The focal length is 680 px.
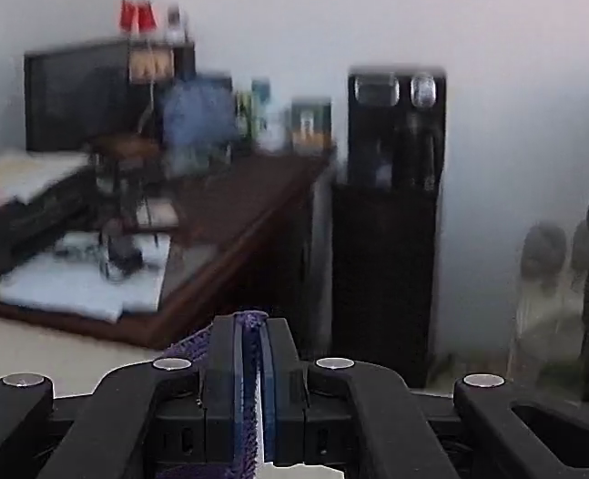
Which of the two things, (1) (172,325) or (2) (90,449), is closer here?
(2) (90,449)

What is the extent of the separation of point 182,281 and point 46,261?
0.26m

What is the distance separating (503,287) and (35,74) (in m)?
1.53

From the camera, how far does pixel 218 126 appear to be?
2.01 meters

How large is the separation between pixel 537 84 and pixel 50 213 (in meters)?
1.43

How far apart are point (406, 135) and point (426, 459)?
1862 mm

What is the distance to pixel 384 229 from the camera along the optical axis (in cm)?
190.5

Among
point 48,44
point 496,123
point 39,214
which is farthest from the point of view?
point 496,123

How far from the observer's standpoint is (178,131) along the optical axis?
199.5 cm

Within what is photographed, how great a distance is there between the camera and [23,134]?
1632 millimetres

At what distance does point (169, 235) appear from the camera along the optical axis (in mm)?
1308

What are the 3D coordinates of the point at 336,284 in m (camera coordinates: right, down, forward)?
(0.125, 0.134, 2.030)

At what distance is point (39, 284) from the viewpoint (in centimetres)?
105.8

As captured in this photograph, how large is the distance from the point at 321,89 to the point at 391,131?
28.5 centimetres

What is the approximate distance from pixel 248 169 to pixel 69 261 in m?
0.71

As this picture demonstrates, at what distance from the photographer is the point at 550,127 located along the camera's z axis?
1.93 metres

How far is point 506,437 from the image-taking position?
77 mm

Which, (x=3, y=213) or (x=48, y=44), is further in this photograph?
(x=48, y=44)

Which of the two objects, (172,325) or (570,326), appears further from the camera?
(570,326)

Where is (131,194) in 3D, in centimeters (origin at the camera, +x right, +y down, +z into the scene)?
(-37.6, -10.2, 154.5)

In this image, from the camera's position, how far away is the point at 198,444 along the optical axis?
9.4 centimetres

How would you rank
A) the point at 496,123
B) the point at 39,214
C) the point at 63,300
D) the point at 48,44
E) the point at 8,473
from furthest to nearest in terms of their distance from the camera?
the point at 496,123
the point at 48,44
the point at 39,214
the point at 63,300
the point at 8,473

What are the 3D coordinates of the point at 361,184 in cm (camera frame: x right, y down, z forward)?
(18.8, -15.2, 188.8)
